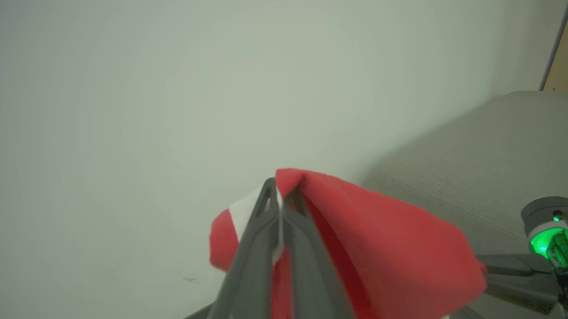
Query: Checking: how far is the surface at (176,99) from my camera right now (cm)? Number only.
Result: 38.5
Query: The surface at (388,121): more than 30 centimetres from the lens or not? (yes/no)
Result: Yes.
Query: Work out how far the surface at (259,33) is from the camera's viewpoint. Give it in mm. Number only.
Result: 410
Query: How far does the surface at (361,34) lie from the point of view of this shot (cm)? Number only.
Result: 51.7
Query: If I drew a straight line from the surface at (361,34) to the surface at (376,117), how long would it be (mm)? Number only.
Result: 245
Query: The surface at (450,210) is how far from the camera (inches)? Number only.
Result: 17.9
